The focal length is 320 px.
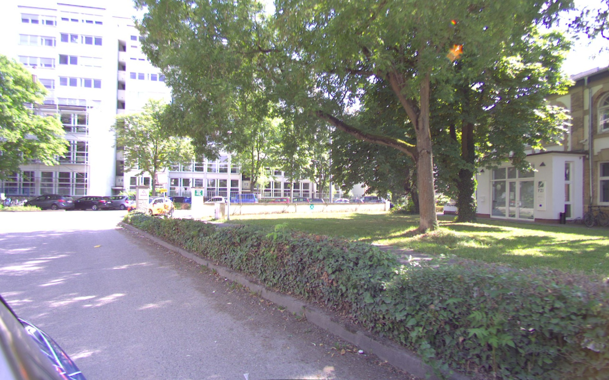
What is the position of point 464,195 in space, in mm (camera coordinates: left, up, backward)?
(-8094, -336, -15507)

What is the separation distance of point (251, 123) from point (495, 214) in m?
19.0

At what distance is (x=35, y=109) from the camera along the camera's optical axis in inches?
1458

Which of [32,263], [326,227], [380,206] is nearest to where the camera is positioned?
[32,263]

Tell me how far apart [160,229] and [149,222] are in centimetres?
306

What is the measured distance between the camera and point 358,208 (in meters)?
27.6

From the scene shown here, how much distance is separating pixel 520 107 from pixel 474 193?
4445 millimetres

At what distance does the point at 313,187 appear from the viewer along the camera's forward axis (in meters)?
62.6

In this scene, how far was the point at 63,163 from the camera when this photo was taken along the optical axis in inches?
1504

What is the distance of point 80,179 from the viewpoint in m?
44.7

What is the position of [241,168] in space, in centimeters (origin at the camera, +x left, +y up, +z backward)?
(935, 320, -5058)

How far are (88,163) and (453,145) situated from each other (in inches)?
1601

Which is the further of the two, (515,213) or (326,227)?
(515,213)

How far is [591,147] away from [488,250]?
15.0m

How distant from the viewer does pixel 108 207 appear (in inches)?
1276

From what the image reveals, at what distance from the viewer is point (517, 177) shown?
69.8 ft

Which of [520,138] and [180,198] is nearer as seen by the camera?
[520,138]

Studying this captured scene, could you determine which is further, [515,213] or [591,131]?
[515,213]

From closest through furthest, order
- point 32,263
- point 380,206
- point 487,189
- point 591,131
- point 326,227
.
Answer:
point 32,263, point 326,227, point 591,131, point 487,189, point 380,206

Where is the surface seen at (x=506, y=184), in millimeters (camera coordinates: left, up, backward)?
(-14436, 326, -22067)

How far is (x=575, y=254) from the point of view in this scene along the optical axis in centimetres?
673

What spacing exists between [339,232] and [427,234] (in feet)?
9.25

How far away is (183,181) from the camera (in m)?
53.6
